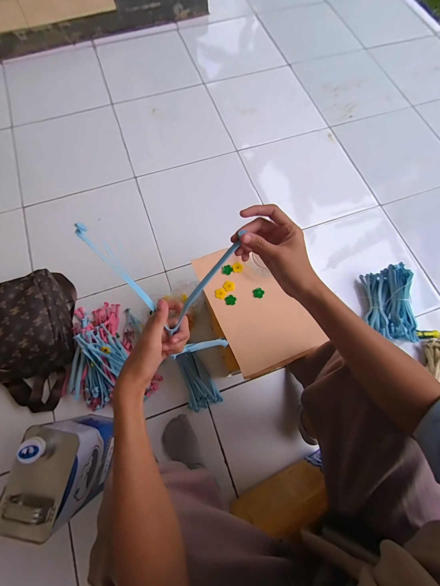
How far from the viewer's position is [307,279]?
1.068 ft

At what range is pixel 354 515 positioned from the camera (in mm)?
379

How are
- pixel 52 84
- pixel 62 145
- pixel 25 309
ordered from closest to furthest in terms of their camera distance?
pixel 25 309
pixel 62 145
pixel 52 84

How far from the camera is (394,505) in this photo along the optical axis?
349 millimetres

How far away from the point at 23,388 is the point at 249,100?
1.400m

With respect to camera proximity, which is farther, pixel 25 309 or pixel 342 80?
pixel 342 80

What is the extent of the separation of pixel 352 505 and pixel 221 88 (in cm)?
153.2

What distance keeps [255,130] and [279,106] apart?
6.31 inches

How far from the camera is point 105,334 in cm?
72.3

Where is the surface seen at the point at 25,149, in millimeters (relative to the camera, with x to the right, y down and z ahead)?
(-694, -512, 971)

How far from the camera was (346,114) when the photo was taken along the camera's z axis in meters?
1.064

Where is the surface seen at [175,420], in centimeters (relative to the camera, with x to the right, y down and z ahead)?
(-11.5, 32.8, 70.1)

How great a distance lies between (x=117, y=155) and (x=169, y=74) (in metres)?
0.565

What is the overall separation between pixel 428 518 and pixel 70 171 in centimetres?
133.5

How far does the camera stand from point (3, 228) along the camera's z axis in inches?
44.49

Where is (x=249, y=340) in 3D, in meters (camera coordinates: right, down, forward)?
(0.060, 0.096, 0.553)

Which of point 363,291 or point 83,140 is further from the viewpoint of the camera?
point 83,140

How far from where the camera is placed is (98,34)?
45.77 inches

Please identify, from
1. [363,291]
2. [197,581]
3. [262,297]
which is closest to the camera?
[197,581]

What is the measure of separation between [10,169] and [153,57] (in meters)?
0.814

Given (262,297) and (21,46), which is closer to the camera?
(262,297)

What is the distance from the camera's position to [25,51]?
3.696 ft

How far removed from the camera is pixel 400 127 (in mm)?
1105
